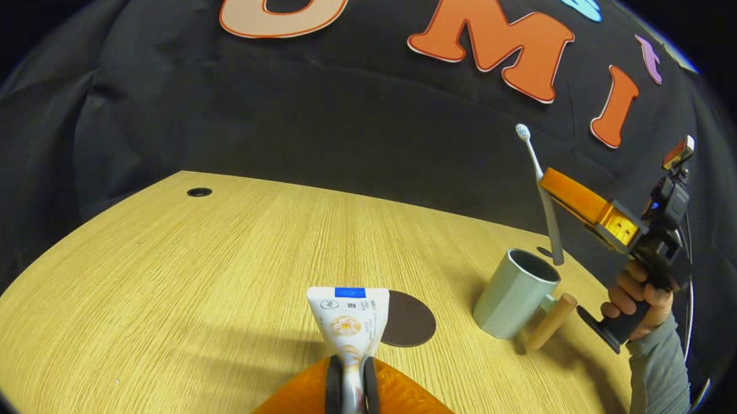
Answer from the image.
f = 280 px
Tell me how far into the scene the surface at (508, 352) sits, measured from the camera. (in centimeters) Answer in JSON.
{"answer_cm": 29.0}
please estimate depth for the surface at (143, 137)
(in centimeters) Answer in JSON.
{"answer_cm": 60.7}
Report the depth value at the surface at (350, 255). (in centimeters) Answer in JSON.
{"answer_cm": 44.9}
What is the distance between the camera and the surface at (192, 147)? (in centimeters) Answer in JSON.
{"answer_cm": 65.6}
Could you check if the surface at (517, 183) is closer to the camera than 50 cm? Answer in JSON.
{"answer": false}
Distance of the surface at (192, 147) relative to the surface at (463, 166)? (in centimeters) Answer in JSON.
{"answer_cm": 77.5}
